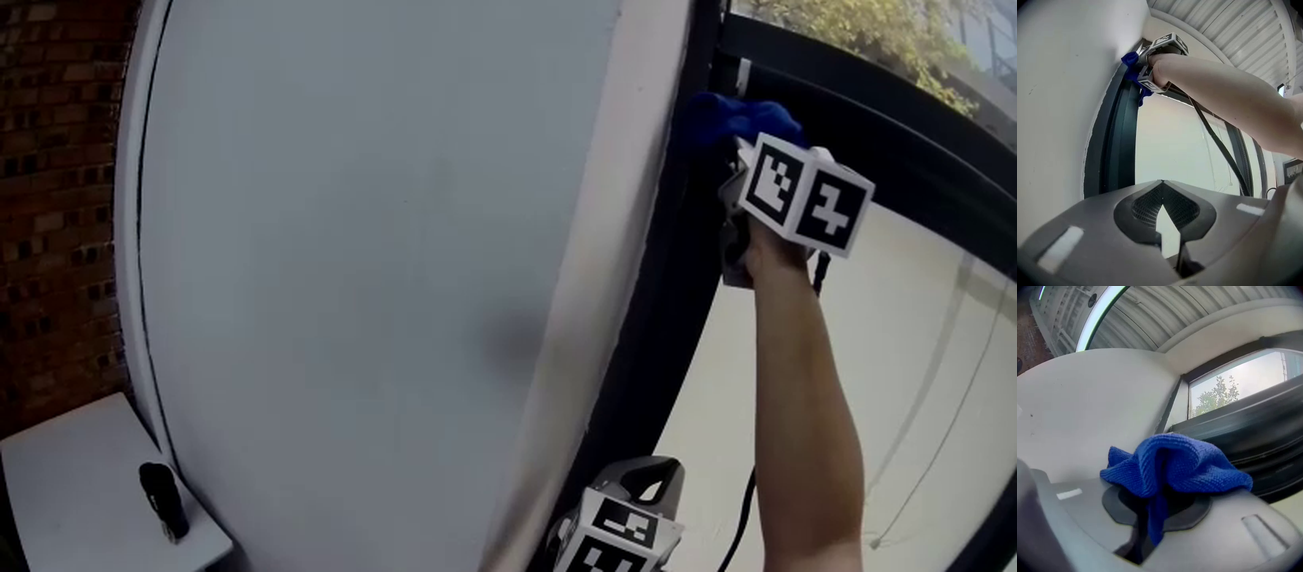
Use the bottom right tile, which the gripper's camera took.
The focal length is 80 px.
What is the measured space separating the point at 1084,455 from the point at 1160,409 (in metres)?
0.240

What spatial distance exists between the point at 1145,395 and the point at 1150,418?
77 millimetres

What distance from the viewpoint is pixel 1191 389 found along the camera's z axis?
718 mm

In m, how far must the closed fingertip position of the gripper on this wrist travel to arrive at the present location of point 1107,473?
0.058

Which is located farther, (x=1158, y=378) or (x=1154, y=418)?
(x=1158, y=378)

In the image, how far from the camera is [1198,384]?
0.706 meters

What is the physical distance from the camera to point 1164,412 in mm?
282

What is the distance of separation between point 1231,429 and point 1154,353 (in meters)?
0.669

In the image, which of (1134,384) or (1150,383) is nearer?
(1134,384)

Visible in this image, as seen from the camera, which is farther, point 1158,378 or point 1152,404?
point 1158,378

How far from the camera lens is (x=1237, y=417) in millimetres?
76

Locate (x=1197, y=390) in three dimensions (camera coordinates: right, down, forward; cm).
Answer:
(34.5, -35.4, 69.4)

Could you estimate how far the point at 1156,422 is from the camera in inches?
9.46

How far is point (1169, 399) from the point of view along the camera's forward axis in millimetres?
358

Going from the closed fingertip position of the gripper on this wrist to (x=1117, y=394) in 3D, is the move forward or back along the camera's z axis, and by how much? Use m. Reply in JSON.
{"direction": "forward", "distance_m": 0.064}

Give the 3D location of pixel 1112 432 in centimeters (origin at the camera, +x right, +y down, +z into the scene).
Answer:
(-8.5, 0.7, 14.1)

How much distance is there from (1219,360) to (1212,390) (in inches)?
13.03

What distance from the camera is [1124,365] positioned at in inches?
8.47

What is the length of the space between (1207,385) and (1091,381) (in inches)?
31.97

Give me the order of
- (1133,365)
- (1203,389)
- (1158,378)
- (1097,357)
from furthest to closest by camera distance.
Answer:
(1203,389)
(1158,378)
(1133,365)
(1097,357)

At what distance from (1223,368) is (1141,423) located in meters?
0.864

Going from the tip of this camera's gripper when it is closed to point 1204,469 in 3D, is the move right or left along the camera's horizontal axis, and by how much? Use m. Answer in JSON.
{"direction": "right", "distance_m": 0.046}

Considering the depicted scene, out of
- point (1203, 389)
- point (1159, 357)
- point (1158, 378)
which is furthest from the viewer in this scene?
point (1203, 389)

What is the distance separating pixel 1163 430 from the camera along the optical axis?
0.653 ft

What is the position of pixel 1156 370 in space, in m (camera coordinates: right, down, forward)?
(-0.018, -0.291, 0.371)

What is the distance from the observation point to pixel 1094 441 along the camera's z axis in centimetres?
11.2

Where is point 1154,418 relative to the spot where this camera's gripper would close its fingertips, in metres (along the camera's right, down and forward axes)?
(-0.008, -0.082, 0.135)
